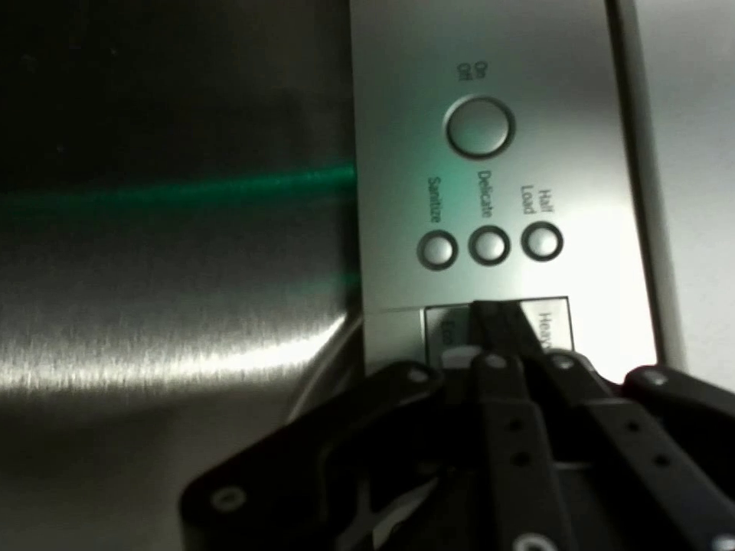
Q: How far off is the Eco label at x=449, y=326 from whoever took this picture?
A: around 18 cm
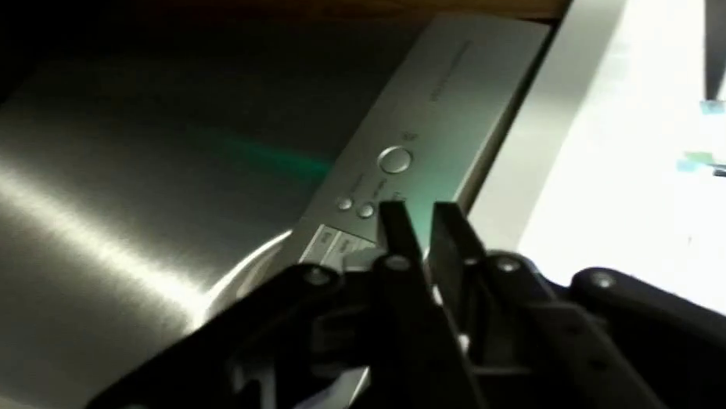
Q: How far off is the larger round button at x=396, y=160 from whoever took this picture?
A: around 38 cm
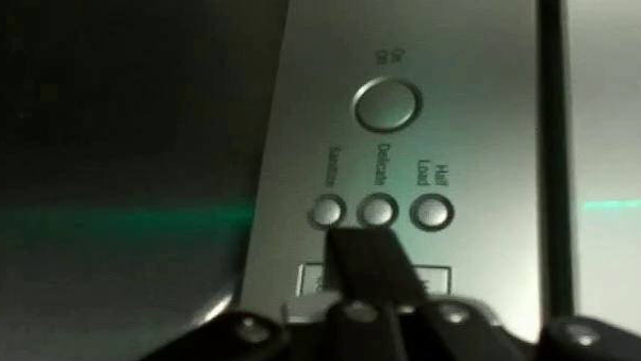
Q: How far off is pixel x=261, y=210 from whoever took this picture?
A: around 27 cm
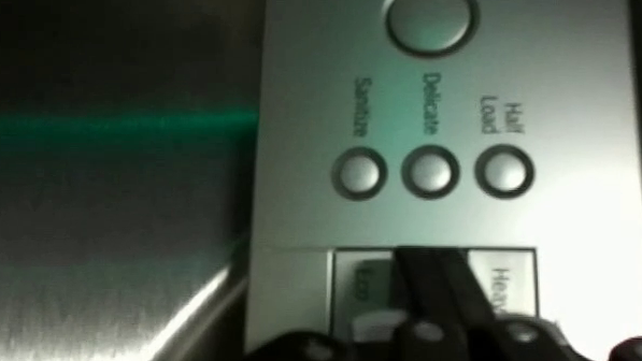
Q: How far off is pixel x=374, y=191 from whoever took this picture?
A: around 19 cm
